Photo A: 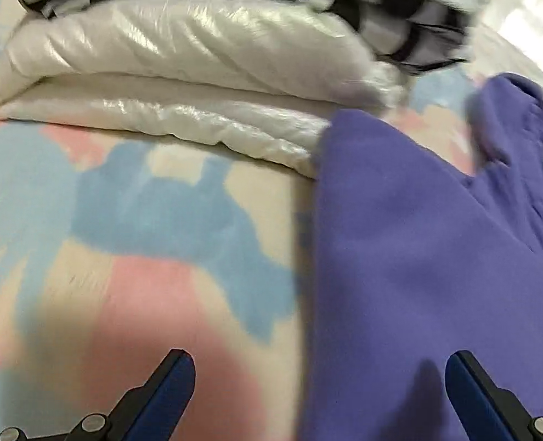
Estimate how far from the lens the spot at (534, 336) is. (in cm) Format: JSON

{"estimate_cm": 15.4}

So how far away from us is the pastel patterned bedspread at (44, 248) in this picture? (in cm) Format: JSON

{"estimate_cm": 13.4}

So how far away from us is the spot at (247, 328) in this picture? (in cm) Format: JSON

{"estimate_cm": 14.2}

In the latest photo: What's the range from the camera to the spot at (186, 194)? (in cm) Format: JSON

{"estimate_cm": 17.5}

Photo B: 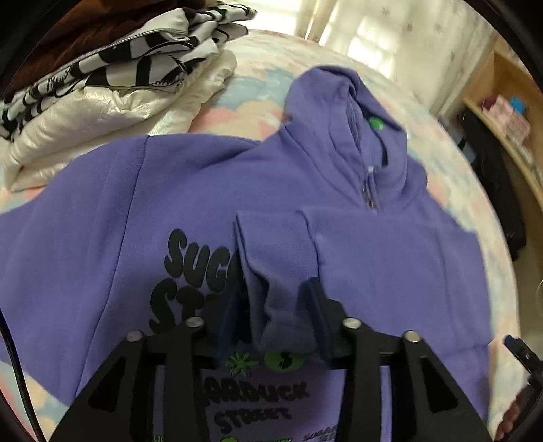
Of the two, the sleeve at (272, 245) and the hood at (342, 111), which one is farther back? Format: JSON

{"estimate": "hood"}

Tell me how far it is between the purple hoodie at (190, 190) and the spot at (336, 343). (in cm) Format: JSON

{"estimate_cm": 14.2}

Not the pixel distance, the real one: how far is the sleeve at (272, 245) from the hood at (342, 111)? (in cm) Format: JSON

{"estimate_cm": 23.4}

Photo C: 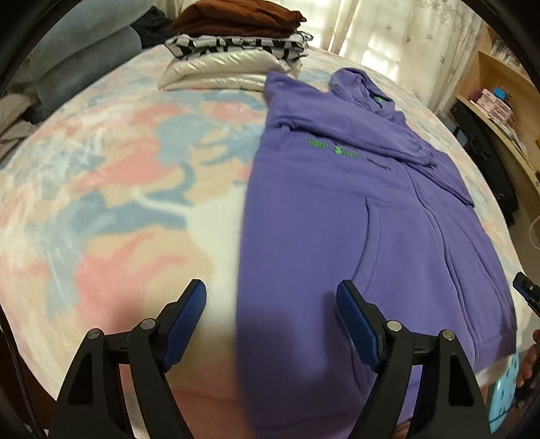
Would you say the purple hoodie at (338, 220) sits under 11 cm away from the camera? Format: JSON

{"estimate": false}

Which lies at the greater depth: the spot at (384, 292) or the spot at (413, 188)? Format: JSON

{"estimate": "spot at (413, 188)"}

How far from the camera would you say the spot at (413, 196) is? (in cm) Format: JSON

{"estimate_cm": 24.6}

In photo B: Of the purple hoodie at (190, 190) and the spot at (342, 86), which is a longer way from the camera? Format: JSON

{"estimate": "spot at (342, 86)"}

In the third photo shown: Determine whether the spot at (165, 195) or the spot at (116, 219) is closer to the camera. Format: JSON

{"estimate": "spot at (116, 219)"}

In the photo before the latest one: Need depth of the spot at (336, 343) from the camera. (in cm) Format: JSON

{"estimate_cm": 6.9}

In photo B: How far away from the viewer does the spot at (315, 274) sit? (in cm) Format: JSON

{"estimate_cm": 13.7}

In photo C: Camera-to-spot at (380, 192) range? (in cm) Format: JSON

{"estimate_cm": 22.8}

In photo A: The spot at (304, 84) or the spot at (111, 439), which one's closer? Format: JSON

{"estimate": "spot at (111, 439)"}

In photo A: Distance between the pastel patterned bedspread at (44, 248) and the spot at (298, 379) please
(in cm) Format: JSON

{"estimate_cm": 13.3}

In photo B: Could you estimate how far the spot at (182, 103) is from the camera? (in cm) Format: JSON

{"estimate_cm": 16.7}

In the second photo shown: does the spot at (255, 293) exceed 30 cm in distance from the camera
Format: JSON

{"estimate": false}

